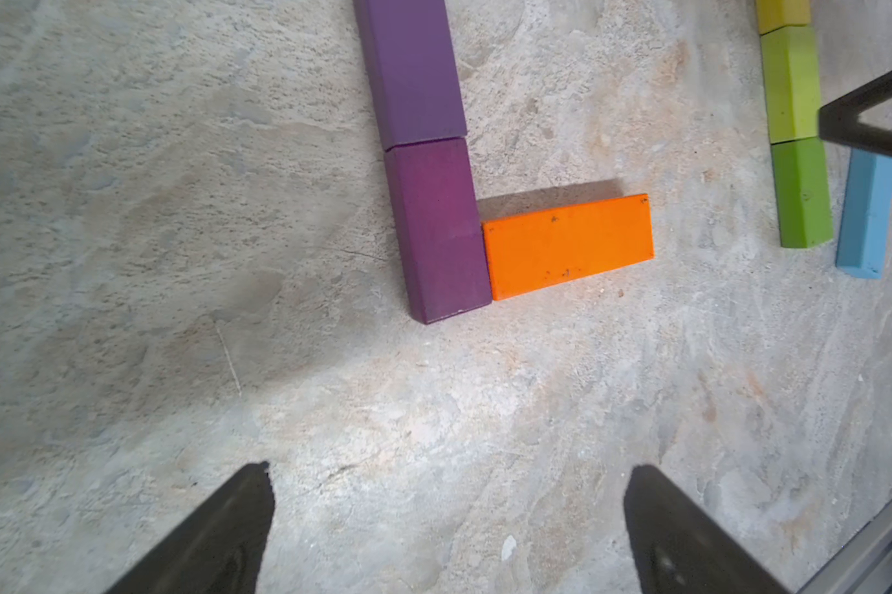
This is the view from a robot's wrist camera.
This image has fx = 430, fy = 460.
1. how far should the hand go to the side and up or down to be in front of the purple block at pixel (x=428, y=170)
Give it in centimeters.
Move 0.9 cm left and 3.9 cm up to align with the purple block at pixel (x=428, y=170).
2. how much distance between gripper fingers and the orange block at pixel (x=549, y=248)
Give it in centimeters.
About 9.6 cm straight-line.
